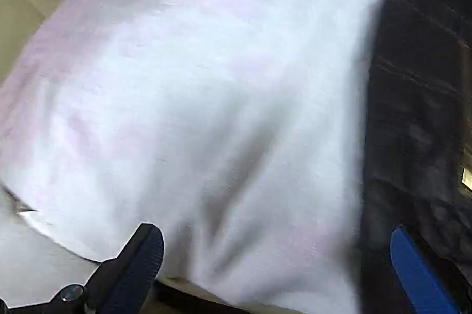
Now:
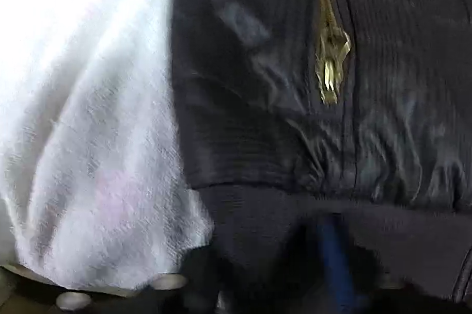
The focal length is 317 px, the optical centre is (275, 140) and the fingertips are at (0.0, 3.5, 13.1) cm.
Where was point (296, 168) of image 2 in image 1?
[434, 241]
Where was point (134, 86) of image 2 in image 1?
[325, 159]
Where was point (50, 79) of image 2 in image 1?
[251, 140]
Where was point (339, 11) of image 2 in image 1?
out of view
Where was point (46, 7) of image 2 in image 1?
[235, 70]
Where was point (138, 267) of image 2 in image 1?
[303, 295]
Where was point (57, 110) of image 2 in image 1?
[252, 165]
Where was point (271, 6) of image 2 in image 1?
[433, 120]
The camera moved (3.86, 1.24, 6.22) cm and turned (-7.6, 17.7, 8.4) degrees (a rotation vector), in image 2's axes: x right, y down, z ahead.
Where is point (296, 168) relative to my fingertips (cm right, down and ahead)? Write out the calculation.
Same point in image 1: (434, 241)
Lens distortion: too large to triangulate
Depth by eye ≈ 11.5 cm
Right of the camera = (x - centre x) × depth / focal length = (296 - 275) × 11.5 / 317 = 0.8 cm
Down from the camera = (y - centre y) × depth / focal length = (168 - 140) × 11.5 / 317 = 1.0 cm
From the fingertips = (right, down, depth) - fingertips = (0.8, 1.0, 11.5) - (0.0, 3.5, 13.1) = (0.8, -2.5, -1.6) cm
Between the fingers? no
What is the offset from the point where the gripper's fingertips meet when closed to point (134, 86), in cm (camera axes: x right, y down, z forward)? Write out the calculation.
Same point in image 1: (325, 159)
Lens distortion: too large to triangulate
Depth by eye ≈ 14.5 cm
Right of the camera ≈ -7.0 cm
Down from the camera ≈ -2.7 cm
From the fingertips = (right, down, depth) - fingertips = (-7.0, -2.7, 14.5) - (0.0, 3.5, 13.1) = (-7.0, -6.2, 1.4) cm
Between the fingers? no
